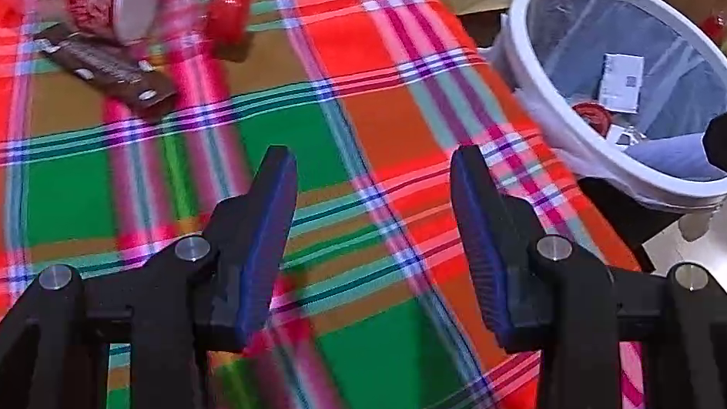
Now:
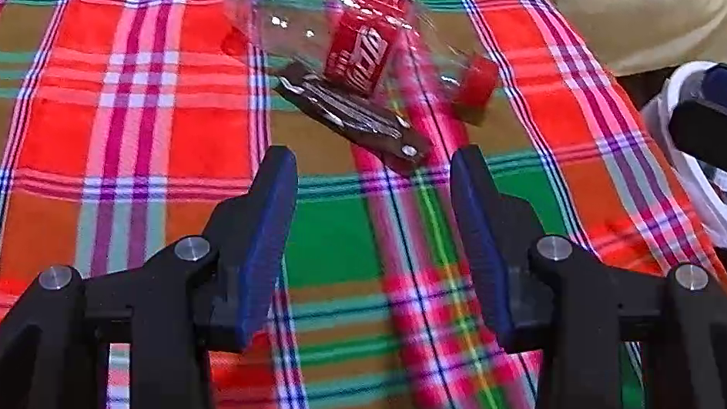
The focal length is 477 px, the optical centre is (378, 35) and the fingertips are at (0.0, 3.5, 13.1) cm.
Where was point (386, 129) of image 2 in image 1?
[130, 76]
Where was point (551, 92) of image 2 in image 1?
[341, 18]
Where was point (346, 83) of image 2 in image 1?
[100, 35]
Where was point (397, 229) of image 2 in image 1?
[136, 181]
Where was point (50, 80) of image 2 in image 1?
out of view
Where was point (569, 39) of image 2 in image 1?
out of view
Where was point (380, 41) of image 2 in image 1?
out of view
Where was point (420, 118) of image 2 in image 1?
[180, 62]
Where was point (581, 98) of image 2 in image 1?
[381, 20]
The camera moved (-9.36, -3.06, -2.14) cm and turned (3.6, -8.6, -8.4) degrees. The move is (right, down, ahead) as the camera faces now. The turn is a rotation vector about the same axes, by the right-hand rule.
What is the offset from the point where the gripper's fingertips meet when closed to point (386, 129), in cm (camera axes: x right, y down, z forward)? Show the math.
In image 1: (130, 76)
Lens distortion: too large to triangulate
Depth by eye ~ 23.9 cm
Right of the camera = (x - centre x) * depth / focal length = (386 - 378) * 23.9 / 477 = 0.4 cm
Down from the camera = (y - centre y) * depth / focal length = (129 - 35) * 23.9 / 477 = 4.7 cm
From the fingertips = (right, down, depth) - fingertips = (0.4, 4.7, 23.9) - (0.0, 3.5, 13.1) = (0.4, 1.2, 10.8) cm
Between the fingers? no
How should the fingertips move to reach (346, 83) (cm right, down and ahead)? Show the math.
In image 1: (100, 35)
Lens distortion: too large to triangulate
Depth by eye ~ 25.1 cm
Right of the camera = (x - centre x) * depth / focal length = (346 - 378) * 25.1 / 477 = -1.7 cm
Down from the camera = (y - centre y) * depth / focal length = (83 - 35) * 25.1 / 477 = 2.5 cm
From the fingertips = (right, down, depth) - fingertips = (-1.7, 2.5, 25.1) - (0.0, 3.5, 13.1) = (-1.7, -1.0, 12.0) cm
Between the fingers? no
